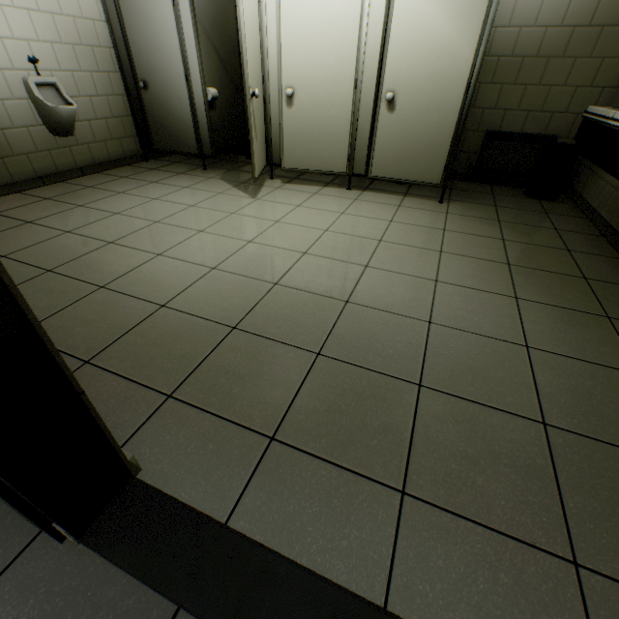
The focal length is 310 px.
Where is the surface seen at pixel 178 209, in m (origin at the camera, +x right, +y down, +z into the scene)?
(-1.35, -1.03, 3.18)

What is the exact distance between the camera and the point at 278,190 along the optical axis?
380 centimetres

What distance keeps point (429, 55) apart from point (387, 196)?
1.32m

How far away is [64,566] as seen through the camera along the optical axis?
2.88 ft

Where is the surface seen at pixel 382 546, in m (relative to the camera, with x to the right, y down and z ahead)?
(0.22, 0.71, 0.93)

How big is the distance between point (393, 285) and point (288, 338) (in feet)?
2.86

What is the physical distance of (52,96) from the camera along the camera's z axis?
3529 millimetres

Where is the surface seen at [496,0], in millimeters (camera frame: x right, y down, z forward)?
(1535, -2535, 2539)

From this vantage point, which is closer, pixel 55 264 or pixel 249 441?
pixel 249 441

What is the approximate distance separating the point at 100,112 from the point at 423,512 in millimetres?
5449

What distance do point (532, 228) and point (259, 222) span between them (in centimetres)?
263

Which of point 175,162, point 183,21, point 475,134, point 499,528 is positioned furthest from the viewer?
point 175,162

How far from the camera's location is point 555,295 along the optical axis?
2.06m

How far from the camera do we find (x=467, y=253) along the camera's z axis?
2525 millimetres

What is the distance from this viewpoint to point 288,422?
1259 mm

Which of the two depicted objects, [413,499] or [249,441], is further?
[249,441]

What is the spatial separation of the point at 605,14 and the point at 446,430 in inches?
181

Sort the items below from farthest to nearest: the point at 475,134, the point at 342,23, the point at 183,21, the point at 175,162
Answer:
the point at 175,162, the point at 475,134, the point at 183,21, the point at 342,23

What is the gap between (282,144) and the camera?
371 cm

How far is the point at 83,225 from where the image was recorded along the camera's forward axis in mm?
2783

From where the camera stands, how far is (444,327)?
1.77 m

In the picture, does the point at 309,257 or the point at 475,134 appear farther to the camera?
the point at 475,134

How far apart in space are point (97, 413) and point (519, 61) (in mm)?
5055
